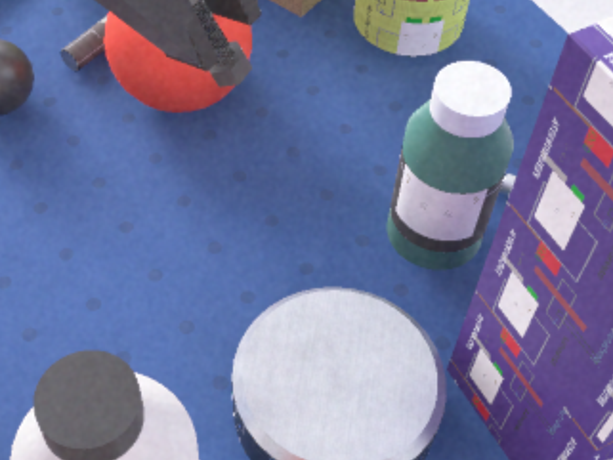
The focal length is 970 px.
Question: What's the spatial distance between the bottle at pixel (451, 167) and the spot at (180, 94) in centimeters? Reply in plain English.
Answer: About 14.5 centimeters.

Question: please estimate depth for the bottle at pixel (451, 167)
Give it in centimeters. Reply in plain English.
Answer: 40.2 centimeters or so.

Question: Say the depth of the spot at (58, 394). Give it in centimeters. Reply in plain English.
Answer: About 26.9 centimeters.

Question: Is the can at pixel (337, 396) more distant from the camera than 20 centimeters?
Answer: Yep.

